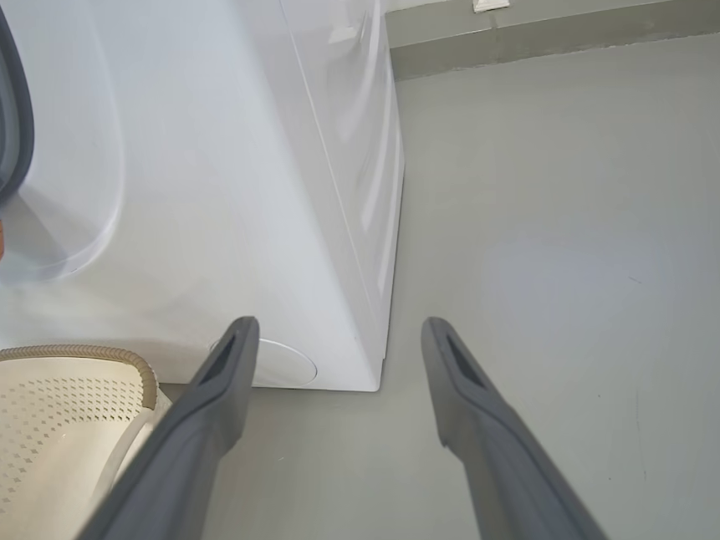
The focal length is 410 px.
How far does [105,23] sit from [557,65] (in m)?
0.84

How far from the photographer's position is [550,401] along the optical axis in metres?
0.40

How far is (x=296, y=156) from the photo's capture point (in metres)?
0.22

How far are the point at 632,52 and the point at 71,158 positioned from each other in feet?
3.03

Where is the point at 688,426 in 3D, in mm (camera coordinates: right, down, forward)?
(282, 135, 363)

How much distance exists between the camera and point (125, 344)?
41.2cm

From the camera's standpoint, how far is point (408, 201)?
2.078 feet

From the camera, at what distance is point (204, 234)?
26.1 centimetres

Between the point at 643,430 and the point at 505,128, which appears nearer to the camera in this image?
the point at 643,430

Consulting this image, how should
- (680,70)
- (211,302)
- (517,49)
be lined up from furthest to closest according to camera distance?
(517,49) > (680,70) > (211,302)

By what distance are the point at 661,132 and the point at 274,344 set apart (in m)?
0.63

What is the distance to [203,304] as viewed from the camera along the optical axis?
33.1 cm

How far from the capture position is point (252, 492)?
1.320 feet

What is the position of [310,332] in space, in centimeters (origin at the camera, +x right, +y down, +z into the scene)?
(-4.1, 5.3, 34.8)

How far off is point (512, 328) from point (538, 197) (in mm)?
220

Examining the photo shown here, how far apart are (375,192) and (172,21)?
0.931 feet

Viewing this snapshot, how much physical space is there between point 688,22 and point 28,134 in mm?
1017

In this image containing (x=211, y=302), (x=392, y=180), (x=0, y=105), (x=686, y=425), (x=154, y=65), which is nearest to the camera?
(x=154, y=65)

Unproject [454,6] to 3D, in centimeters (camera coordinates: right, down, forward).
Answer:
(21.0, -58.2, 89.6)

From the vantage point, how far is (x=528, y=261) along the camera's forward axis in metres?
0.52

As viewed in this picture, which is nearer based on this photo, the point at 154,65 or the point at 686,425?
the point at 154,65

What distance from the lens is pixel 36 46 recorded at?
0.19 m
